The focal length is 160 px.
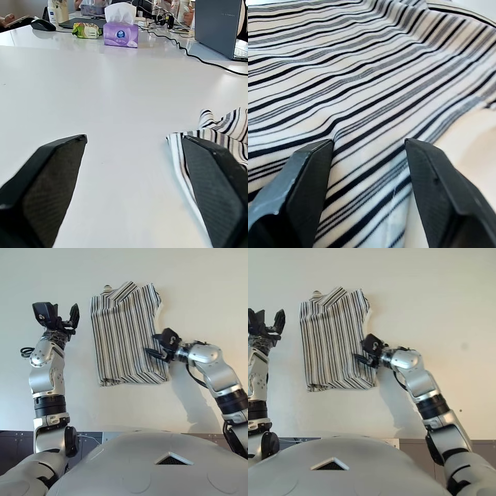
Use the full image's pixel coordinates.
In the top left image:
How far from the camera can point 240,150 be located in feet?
0.582

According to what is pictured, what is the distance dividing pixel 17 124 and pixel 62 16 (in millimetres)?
914

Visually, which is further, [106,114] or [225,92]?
[225,92]

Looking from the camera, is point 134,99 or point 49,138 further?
point 134,99

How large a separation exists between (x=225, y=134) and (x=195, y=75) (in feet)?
0.818

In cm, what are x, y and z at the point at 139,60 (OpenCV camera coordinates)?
(4.6, -18.6, 47.0)

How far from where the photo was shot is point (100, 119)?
233mm

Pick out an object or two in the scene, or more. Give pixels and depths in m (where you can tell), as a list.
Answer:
- laptop [220,26]
- cable [214,64]
- tissue box [121,32]: 0.568 m

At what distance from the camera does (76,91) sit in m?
0.296

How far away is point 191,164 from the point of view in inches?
3.20

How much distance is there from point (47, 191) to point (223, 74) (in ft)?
1.615

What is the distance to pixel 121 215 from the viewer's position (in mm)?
131

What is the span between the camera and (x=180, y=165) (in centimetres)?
16.5

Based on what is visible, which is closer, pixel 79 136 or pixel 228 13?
pixel 79 136

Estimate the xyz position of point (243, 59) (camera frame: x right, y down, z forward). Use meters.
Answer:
(0.430, -0.232, 0.538)

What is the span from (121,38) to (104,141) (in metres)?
0.500

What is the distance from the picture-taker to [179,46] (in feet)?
2.190

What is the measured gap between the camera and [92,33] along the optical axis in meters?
0.646
